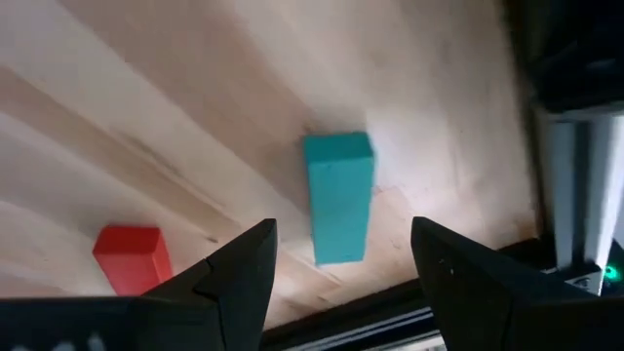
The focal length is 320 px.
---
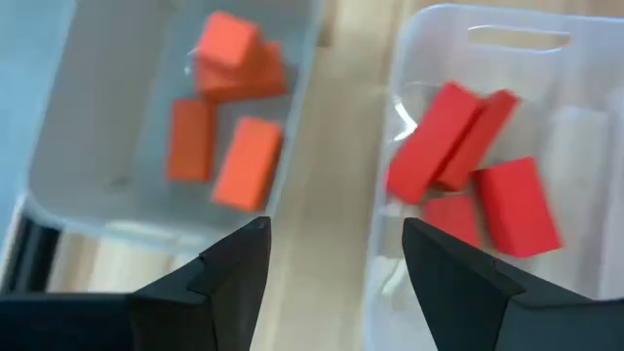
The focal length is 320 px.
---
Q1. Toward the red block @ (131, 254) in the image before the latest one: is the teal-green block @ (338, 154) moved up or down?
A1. down

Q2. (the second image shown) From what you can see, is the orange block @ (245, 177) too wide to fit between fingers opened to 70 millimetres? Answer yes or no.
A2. no

